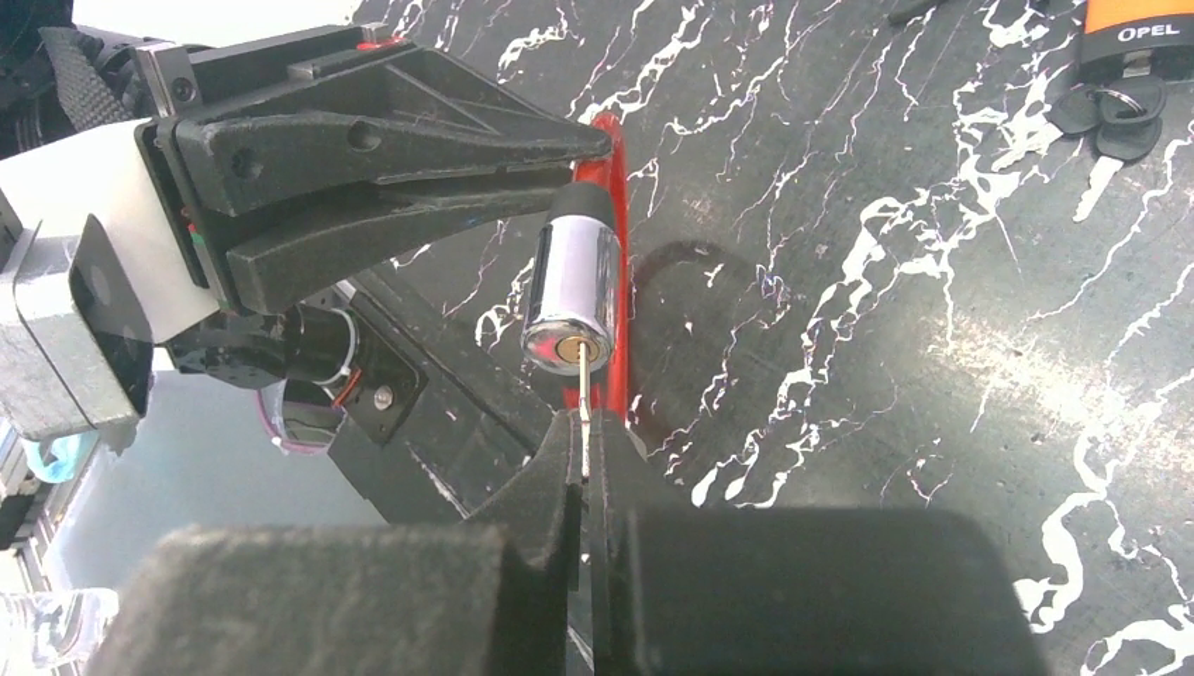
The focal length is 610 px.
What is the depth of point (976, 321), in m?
0.299
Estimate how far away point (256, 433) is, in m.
0.575
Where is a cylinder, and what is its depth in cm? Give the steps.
Position in the image: (577, 261)
Edges: (534, 273), (616, 284)
Span in pixels = sqrt((616 - 534)**2 + (284 - 273)**2) = 83 px
Real span ~ 2.2 cm
Depth = focal length * real span / span in pixels = 610 * 2.2 / 83 = 16.2 cm
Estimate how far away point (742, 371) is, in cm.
35.3
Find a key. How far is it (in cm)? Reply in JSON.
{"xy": [1125, 144], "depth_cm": 27.8}
